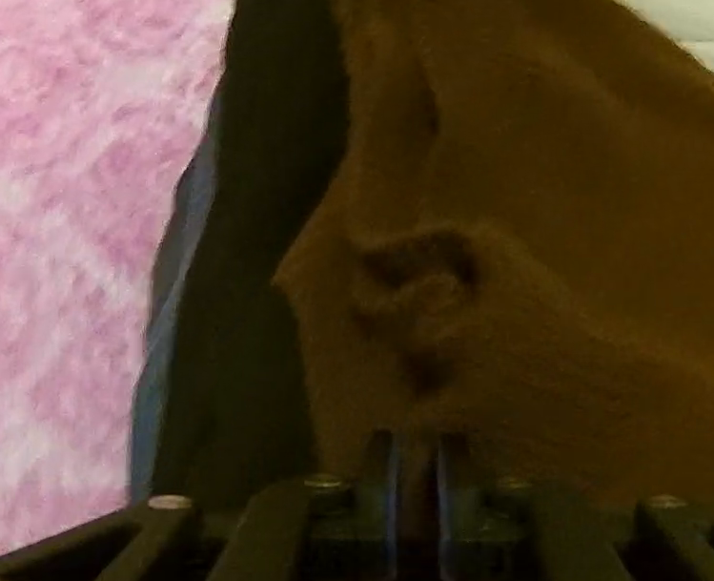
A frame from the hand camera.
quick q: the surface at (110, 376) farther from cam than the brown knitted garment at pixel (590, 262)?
yes

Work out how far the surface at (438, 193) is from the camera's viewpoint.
0.201 m

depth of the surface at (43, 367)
0.332 m

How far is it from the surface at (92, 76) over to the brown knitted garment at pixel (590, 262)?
0.339 m

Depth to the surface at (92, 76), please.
0.419 m

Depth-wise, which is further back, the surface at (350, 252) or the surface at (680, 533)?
the surface at (350, 252)

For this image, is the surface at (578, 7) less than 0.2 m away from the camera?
no

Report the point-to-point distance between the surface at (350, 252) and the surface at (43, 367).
0.213 m

